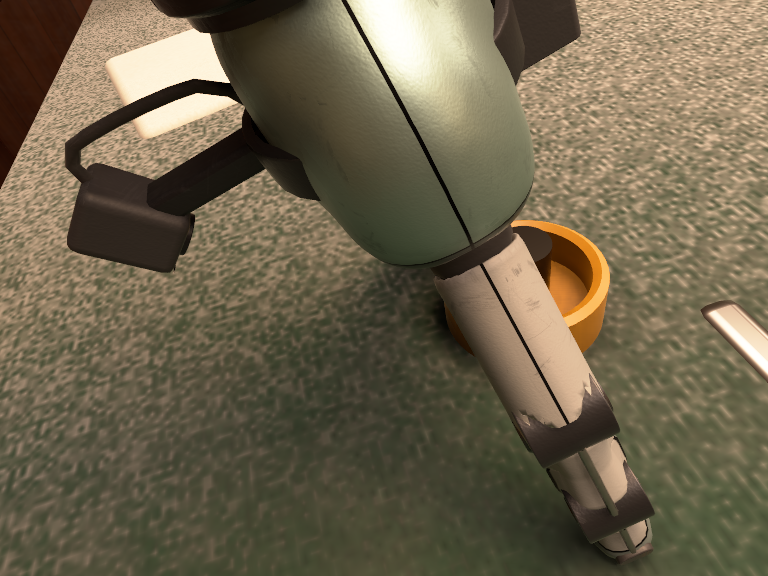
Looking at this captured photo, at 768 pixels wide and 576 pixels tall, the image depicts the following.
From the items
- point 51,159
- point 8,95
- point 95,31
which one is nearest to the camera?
point 51,159

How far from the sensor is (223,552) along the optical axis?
0.182 m

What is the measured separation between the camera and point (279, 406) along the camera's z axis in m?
0.220

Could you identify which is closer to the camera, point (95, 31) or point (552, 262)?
point (552, 262)

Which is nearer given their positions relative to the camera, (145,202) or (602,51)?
(145,202)

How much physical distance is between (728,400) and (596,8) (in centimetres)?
37.5

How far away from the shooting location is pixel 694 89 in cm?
33.2

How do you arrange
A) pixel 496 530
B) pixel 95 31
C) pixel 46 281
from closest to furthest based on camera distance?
pixel 496 530, pixel 46 281, pixel 95 31

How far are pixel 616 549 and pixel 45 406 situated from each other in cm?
23.7

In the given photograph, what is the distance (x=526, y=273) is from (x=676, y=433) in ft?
0.360

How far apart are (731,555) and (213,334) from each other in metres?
0.214

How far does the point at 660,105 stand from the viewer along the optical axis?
326mm

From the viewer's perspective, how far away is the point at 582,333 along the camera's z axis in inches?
7.97

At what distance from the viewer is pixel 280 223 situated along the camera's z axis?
1.013ft

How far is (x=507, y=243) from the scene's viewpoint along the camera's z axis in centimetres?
11.7

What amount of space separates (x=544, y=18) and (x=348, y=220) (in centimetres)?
6.3

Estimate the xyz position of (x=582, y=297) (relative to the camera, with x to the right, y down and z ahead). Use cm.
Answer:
(8.3, 0.4, 22.4)

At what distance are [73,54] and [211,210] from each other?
1.396 ft

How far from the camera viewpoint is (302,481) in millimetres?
195

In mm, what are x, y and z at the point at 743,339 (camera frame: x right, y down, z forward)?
(135, 19, 202)

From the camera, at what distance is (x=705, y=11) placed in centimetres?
40.4

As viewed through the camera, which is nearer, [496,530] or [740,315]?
[496,530]

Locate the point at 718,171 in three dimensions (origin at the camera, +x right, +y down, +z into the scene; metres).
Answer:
(0.171, -0.059, 0.274)
